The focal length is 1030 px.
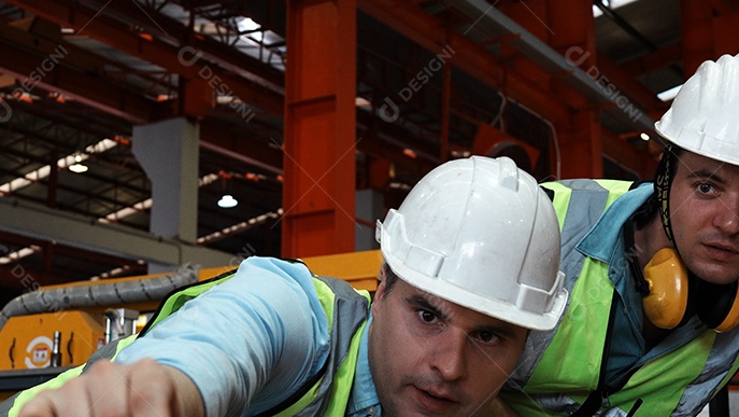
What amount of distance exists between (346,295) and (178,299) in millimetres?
364

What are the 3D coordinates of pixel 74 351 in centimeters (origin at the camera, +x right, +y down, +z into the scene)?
(-204, 99, 706)

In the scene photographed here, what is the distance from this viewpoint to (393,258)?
6.74 ft

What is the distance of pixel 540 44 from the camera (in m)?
10.7

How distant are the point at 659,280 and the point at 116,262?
23712 millimetres

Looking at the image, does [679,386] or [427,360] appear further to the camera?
[679,386]

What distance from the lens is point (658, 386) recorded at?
9.21ft

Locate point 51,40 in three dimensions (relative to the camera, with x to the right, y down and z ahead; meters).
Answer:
(-4.17, -2.20, 13.23)

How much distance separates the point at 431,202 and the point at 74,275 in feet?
87.8

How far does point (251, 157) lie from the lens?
1837 cm

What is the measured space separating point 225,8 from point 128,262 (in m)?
11.9

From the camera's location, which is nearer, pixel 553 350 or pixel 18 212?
pixel 553 350

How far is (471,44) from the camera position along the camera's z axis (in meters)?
11.1

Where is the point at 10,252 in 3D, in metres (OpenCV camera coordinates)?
(-8.77, 1.08, 24.74)

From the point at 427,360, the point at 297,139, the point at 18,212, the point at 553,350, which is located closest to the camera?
the point at 427,360

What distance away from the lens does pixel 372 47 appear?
16560mm

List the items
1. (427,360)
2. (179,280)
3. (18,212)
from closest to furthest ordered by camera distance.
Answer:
(427,360), (179,280), (18,212)

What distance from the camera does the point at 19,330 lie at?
737 centimetres

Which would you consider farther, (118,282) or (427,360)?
(118,282)

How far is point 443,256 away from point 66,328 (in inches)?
224

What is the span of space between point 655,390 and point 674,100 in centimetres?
89

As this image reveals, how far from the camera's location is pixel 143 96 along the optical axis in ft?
51.6

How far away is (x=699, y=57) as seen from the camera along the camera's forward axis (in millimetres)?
15632
